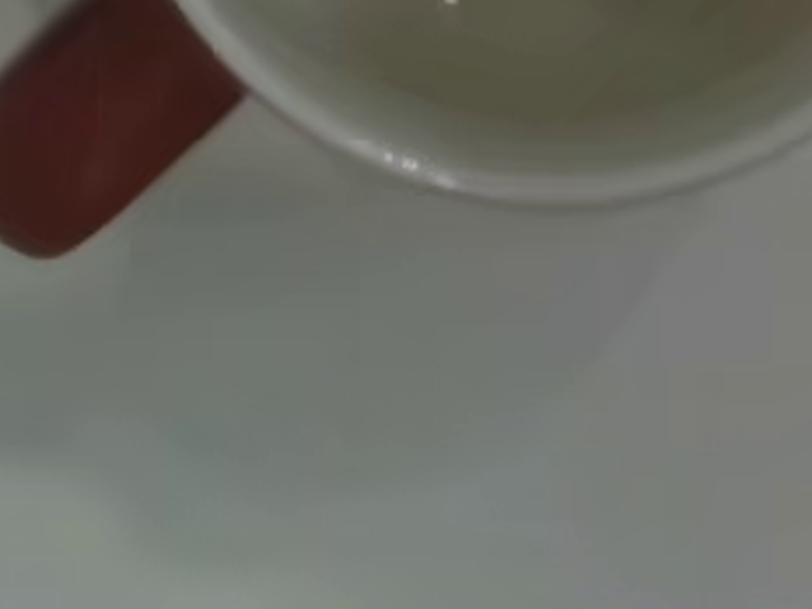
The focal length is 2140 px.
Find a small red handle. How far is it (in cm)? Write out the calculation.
Pixel: (85, 113)
Edge pixels: (23, 49), (148, 185)
Apparent size = sqrt((148 - 23)^2 + (185 - 49)^2) = 185 px
Physical size ≈ 2.0 cm
Depth = focal length * physical size / apparent size = 2140 * 2.0 / 185 = 23.1 cm
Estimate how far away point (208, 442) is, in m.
0.31
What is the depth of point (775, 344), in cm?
29.5
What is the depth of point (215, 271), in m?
0.30
